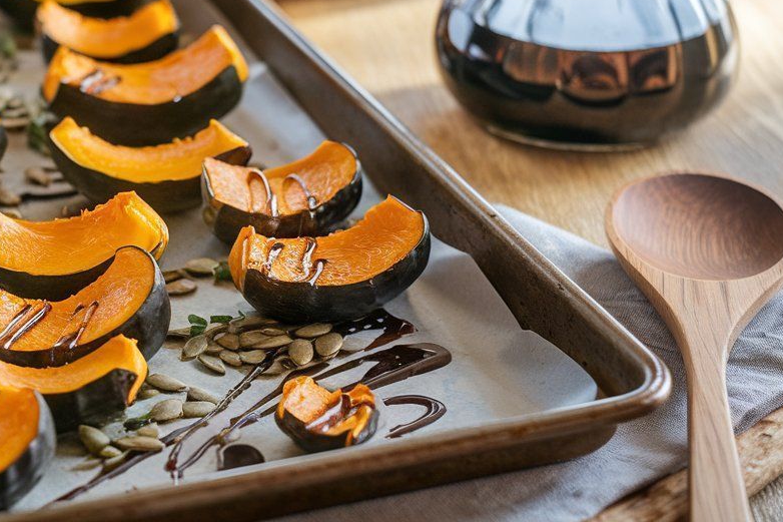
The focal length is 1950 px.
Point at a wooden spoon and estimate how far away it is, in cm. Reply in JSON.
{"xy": [707, 298], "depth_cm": 72.9}
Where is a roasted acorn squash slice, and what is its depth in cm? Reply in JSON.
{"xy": [67, 317], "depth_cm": 72.0}
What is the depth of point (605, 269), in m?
0.768
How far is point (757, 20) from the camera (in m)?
1.027
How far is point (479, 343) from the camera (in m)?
0.721
